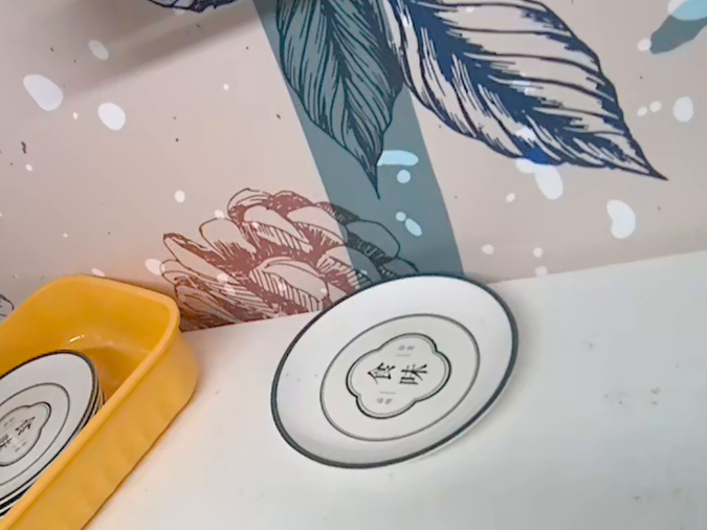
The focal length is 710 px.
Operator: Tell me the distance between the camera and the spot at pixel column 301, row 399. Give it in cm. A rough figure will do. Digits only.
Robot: 53
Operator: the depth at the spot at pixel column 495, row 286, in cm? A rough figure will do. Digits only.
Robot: 57
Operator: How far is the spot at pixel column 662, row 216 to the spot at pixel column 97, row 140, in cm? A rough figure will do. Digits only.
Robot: 43
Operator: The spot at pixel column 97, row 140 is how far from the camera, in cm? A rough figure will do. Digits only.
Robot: 59
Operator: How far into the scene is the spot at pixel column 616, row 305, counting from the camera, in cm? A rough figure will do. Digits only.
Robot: 51
